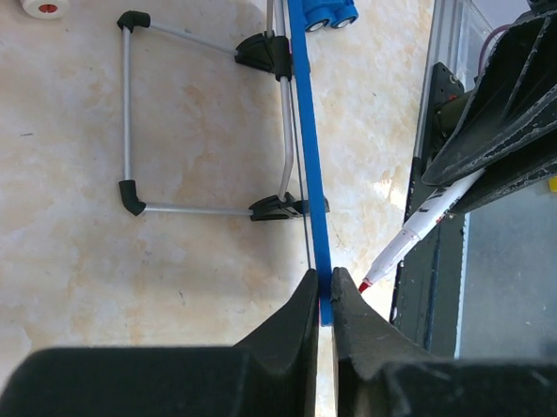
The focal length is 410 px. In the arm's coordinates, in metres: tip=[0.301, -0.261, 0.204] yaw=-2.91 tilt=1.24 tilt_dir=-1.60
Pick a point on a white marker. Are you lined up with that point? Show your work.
White marker: pixel (432, 211)
Spot straight below the gripper: (165, 309)
Error right in the picture ≈ 0.043 m
Error up in the picture ≈ 0.030 m
Picture right, in the arm's axes = (cos(yaw), sin(yaw)) = (cos(-2.91), sin(-2.91)) = (-0.973, -0.230)
Picture up, in the arm's axes = (-sin(yaw), cos(yaw)) = (0.230, -0.973)
Move = error right × picture right + error up × picture up = 0.043 × (-0.973, -0.230) + 0.030 × (0.230, -0.973) = (-0.035, -0.039) m
New position = tip + move = (0.301, -0.261) + (-0.035, -0.039) = (0.266, -0.300) m
Length of the move = √((-0.035)² + (-0.039)²) = 0.052 m
Lined up (within 0.02 m)? 0.052 ≥ 0.02, so no
